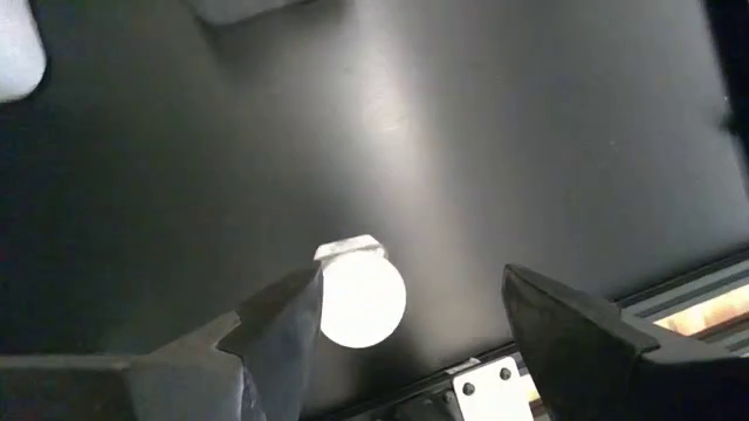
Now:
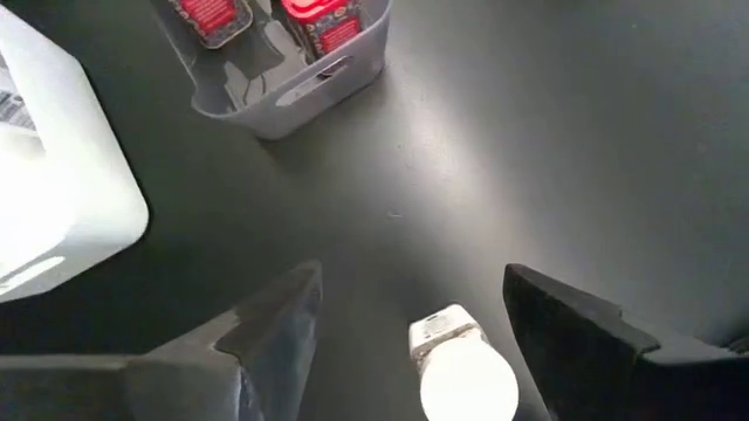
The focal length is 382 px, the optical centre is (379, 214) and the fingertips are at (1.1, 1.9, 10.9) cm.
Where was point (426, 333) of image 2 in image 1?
[332, 249]
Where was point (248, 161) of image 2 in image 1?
[182, 43]
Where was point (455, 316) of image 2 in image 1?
[364, 241]
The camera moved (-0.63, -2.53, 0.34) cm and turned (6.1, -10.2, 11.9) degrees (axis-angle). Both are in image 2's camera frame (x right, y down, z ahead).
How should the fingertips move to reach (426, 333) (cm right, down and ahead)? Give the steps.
Same point in image 1: (332, 249)
Lens distortion: small
Corrected for the turn = (332, 249) rotated by (-6.1, 10.2, -11.9) degrees = (412, 292)
Disparity in y = 292 - 333 = -41 px
Pixels from centre = 292 - 214 = 78 px
Depth = (focal length * move down - pixels from centre * move ahead) / disparity = (382 * (-2.53) - 78 * 0.34) / (-41) = (-966.46 - 26.52) / (-41) = -992.98 / (-41) = 24.2 cm
Right of the camera = (x - centre x) * depth / focal length = (426 - 379) * 24.2 / 382 = 3.0 cm
Down from the camera = (y - centre y) * depth / focal length = (333 - 214) * 24.2 / 382 = 7.5 cm
Offset = (right, down, depth) - fingertips = (3.0, 7.5, 24.2) - (1.1, 1.9, 10.9) = (1.9, 5.6, 13.3) cm
Between the fingers? no
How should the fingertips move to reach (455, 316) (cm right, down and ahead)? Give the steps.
Same point in image 1: (364, 241)
Lens distortion: small
Corrected for the turn = (364, 241) rotated by (-6.1, 10.2, -11.9) degrees = (443, 278)
Disparity in y = 278 - 316 = -38 px
Pixels from centre = 278 - 214 = 64 px
Depth = (focal length * move down - pixels from centre * move ahead) / disparity = (382 * (-2.53) - 64 * 0.34) / (-38) = (-966.46 - 21.76) / (-38) = -988.22 / (-38) = 26.0 cm
Right of the camera = (x - centre x) * depth / focal length = (455 - 379) * 26.0 / 382 = 5.2 cm
Down from the camera = (y - centre y) * depth / focal length = (316 - 214) * 26.0 / 382 = 6.9 cm
Offset = (right, down, depth) - fingertips = (5.2, 6.9, 26.0) - (1.1, 1.9, 10.9) = (4.1, 5.0, 15.1) cm
Between the fingers? no
